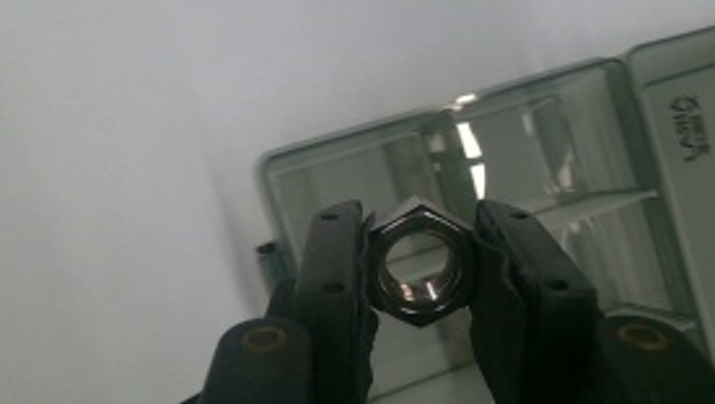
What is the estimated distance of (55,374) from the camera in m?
0.20

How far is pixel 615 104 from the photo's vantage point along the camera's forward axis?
224 mm

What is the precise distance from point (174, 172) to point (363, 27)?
9.0 centimetres

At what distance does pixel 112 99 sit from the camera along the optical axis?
20.5 centimetres

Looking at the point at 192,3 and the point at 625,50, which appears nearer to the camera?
the point at 192,3

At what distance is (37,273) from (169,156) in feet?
0.20

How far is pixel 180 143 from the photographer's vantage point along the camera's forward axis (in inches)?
8.21

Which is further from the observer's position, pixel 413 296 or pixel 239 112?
pixel 239 112

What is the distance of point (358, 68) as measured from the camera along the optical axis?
8.61 inches

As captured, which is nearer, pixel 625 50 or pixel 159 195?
pixel 159 195

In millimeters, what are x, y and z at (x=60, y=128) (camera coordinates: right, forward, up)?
(-106, 202, 26)

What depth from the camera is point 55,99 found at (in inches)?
7.97

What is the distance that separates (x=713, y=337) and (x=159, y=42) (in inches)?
9.77

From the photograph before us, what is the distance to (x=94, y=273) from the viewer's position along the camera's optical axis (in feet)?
0.67

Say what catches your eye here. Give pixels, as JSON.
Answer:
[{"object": "nut", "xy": [415, 262]}]

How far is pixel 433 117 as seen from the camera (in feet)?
0.72

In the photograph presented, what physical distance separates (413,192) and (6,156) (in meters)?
0.15

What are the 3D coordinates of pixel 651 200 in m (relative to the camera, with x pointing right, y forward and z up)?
(0.117, 0.220, 0.001)
